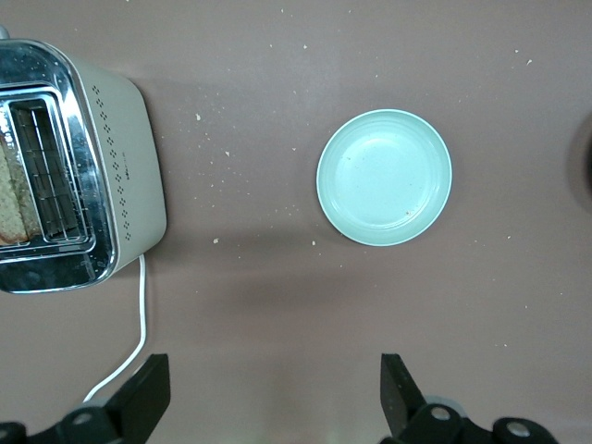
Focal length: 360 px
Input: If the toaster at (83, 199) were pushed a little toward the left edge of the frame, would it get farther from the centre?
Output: Yes.
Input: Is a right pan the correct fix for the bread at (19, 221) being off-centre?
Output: No.
